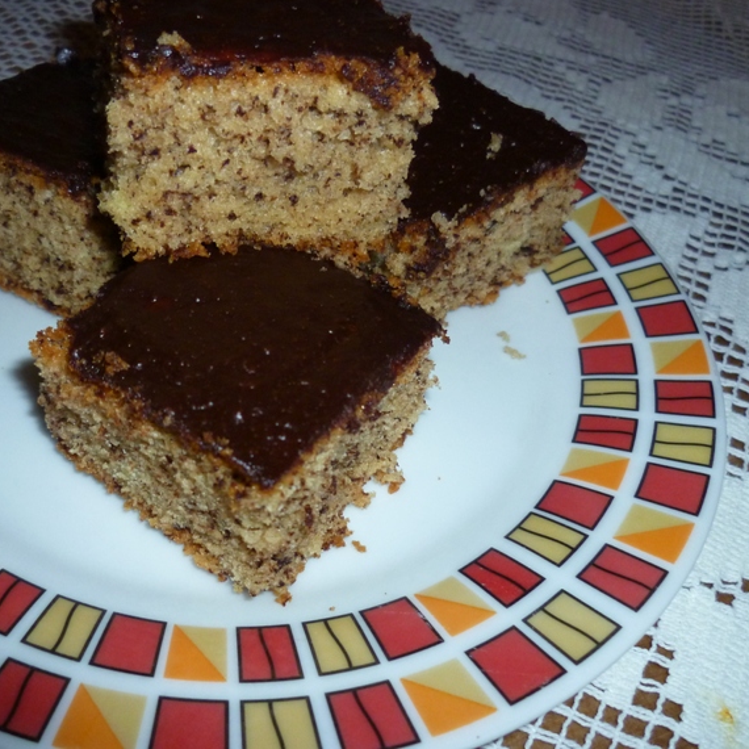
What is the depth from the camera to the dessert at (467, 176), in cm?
21.6
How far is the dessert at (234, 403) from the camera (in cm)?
16.7
